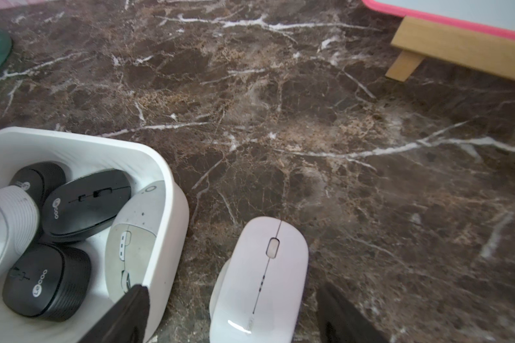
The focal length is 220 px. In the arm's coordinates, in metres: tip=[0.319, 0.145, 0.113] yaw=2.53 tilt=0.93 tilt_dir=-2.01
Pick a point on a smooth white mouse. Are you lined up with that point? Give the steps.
Smooth white mouse: at (260, 282)
Spot straight below the gripper: (251, 292)
Error right in the image ≈ 0.007 m
Error up in the image ≈ 0.006 m
Image right, in the arm's axes = (cos(yaw), sin(yaw)) = (cos(2.53), sin(2.53)) = (-0.819, 0.574)
Image up, in the arm's axes = (-sin(yaw), cos(yaw)) = (-0.574, -0.819)
Move = error right × image right + error up × image up = 0.007 × (-0.819, 0.574) + 0.006 × (-0.574, -0.819) = (-0.009, -0.001) m
New position = tip + move = (0.319, 0.145) + (-0.009, -0.001) = (0.310, 0.144) m
Length of the move = √((-0.009)² + (-0.001)²) = 0.009 m
Lined up (within 0.02 m)? 0.009 < 0.02, so yes
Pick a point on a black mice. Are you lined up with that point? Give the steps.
Black mice: at (83, 205)
Spot straight below the gripper: (251, 292)
Error right in the image ≈ -0.164 m
Error up in the image ≈ 0.069 m
Image right, in the arm's axes = (cos(yaw), sin(yaw)) = (cos(2.53), sin(2.53)) = (-0.819, 0.574)
Image up, in the arm's axes = (-sin(yaw), cos(yaw)) = (-0.574, -0.819)
Move = error right × image right + error up × image up = -0.164 × (-0.819, 0.574) + 0.069 × (-0.574, -0.819) = (0.095, -0.151) m
New position = tip + move = (0.319, 0.145) + (0.095, -0.151) = (0.414, -0.006) m
Length of the move = √(0.095² + (-0.151)²) = 0.178 m
Lined up (within 0.02 m)? 0.178 ≥ 0.02, so no
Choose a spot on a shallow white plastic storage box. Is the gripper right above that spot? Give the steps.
Shallow white plastic storage box: at (33, 337)
Spot straight below the gripper: (251, 292)
Error right in the image ≈ -0.179 m
Error up in the image ≈ -0.034 m
Image right, in the arm's axes = (cos(yaw), sin(yaw)) = (cos(2.53), sin(2.53)) = (-0.819, 0.574)
Image up, in the arm's axes = (-sin(yaw), cos(yaw)) = (-0.574, -0.819)
Move = error right × image right + error up × image up = -0.179 × (-0.819, 0.574) + (-0.034) × (-0.574, -0.819) = (0.166, -0.075) m
New position = tip + move = (0.319, 0.145) + (0.166, -0.075) = (0.485, 0.070) m
Length of the move = √(0.166² + (-0.075)²) = 0.182 m
Lined up (within 0.02 m)? 0.182 ≥ 0.02, so no
